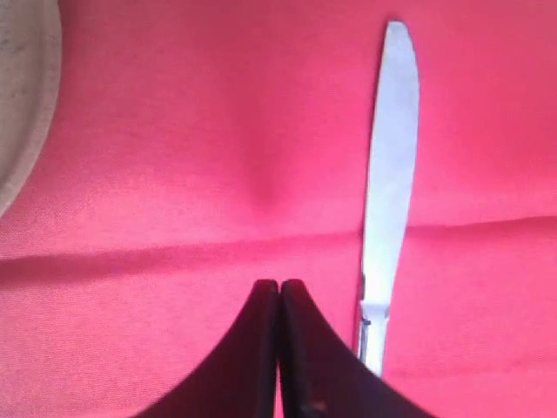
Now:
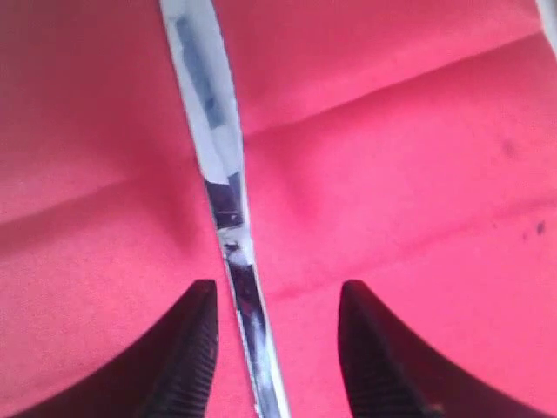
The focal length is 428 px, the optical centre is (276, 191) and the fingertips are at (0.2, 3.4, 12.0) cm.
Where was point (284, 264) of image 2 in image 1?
[406, 348]
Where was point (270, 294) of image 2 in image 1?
[387, 370]
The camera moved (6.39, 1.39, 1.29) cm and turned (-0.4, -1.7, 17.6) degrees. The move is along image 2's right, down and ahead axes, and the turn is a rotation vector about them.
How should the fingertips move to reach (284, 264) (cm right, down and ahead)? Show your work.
Same point in image 1: (406, 348)
Lens distortion: small
With the camera's turn undone = (406, 348) rotated by (0.4, 1.7, -17.6) degrees = (461, 297)
Shift in x = 461 - 284 = 177 px
Pixels from centre = 461 - 276 = 185 px
Depth = (focal length * move right - pixels from centre * move ahead) / shift = (428 * 6.39 - 185 * 1.29) / 177 = (2734.92 - 238.65) / 177 = 2496.27 / 177 = 14.1 cm
Right of the camera = (x - centre x) * depth / focal length = (284 - 276) * 14.1 / 428 = 0.3 cm
Down from the camera = (y - centre y) * depth / focal length = (264 - 191) * 14.1 / 428 = 2.4 cm
From the fingertips = (right, down, depth) - fingertips = (0.3, 2.4, 14.1) - (0.2, 3.4, 12.0) = (0.1, -1.0, 2.1) cm
Between the fingers? no
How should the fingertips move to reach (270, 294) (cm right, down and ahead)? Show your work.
Same point in image 1: (387, 370)
Lens distortion: small
With the camera's turn undone = (387, 370) rotated by (0.4, 1.7, -17.6) degrees = (449, 324)
Shift in x = 449 - 270 = 179 px
Pixels from centre = 449 - 276 = 173 px
Depth = (focal length * move right - pixels from centre * move ahead) / shift = (428 * 6.39 - 173 * 1.29) / 179 = (2734.92 - 223.17) / 179 = 2511.75 / 179 = 14.0 cm
Right of the camera = (x - centre x) * depth / focal length = (270 - 276) * 14.0 / 428 = -0.2 cm
Down from the camera = (y - centre y) * depth / focal length = (294 - 191) * 14.0 / 428 = 3.4 cm
From the fingertips = (right, down, depth) - fingertips = (-0.2, 3.4, 14.0) - (0.2, 3.4, 12.0) = (-0.4, 0.0, 2.0) cm
Between the fingers? no
